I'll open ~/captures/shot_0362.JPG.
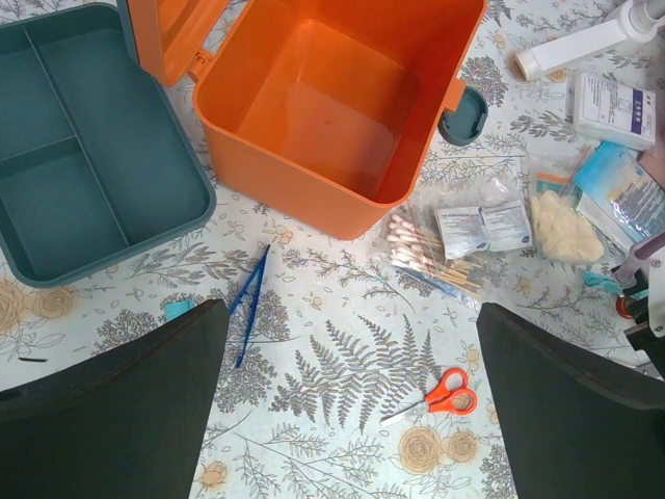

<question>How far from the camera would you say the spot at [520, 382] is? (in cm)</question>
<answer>11 cm</answer>
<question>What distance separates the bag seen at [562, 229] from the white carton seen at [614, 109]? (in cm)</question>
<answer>16 cm</answer>
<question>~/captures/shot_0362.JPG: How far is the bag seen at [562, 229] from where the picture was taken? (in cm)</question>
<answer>45 cm</answer>
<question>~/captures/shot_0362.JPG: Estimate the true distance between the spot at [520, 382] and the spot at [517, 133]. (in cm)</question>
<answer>43 cm</answer>
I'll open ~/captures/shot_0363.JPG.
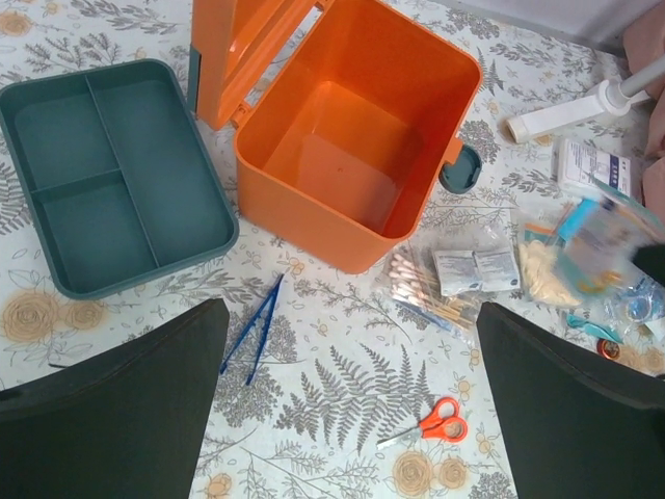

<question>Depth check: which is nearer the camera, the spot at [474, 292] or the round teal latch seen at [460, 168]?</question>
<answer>the round teal latch seen at [460, 168]</answer>
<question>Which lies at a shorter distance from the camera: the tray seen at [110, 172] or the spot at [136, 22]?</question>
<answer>the tray seen at [110, 172]</answer>
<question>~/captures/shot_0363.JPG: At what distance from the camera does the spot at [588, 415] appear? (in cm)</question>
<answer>8 cm</answer>
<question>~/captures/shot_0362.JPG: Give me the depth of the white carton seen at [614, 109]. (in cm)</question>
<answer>48 cm</answer>
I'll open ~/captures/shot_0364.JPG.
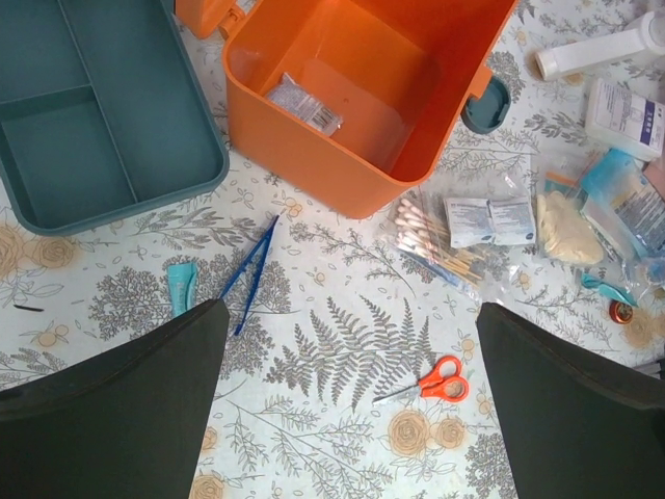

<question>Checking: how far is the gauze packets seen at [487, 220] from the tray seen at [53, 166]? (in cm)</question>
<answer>38 cm</answer>
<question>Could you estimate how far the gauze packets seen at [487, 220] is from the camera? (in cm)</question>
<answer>43 cm</answer>
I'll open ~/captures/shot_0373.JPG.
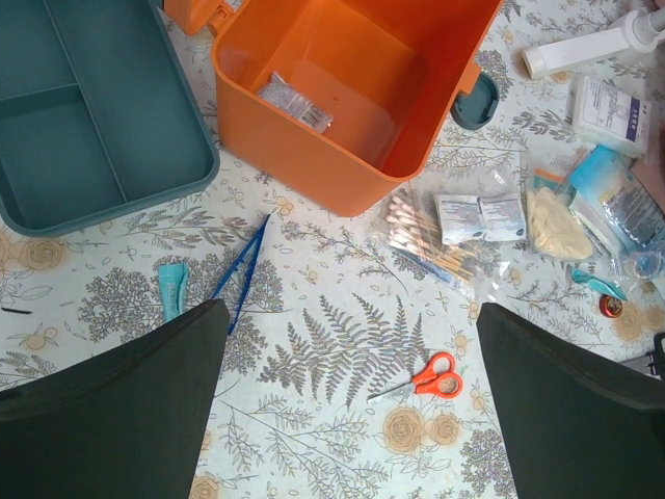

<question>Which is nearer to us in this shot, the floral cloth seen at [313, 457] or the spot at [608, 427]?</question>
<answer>the spot at [608, 427]</answer>
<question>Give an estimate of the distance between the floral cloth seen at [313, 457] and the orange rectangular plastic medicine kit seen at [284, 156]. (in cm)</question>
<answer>25 cm</answer>
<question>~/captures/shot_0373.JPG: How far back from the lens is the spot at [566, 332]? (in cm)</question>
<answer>45 cm</answer>
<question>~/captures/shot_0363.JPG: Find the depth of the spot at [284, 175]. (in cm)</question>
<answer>48 cm</answer>
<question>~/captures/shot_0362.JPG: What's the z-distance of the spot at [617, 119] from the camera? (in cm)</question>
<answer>48 cm</answer>
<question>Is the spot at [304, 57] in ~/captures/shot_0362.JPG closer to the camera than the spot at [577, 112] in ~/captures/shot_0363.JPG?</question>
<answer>yes</answer>
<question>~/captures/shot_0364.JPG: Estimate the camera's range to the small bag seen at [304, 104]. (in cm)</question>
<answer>41 cm</answer>
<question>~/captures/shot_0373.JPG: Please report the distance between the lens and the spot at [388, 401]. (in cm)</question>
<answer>39 cm</answer>
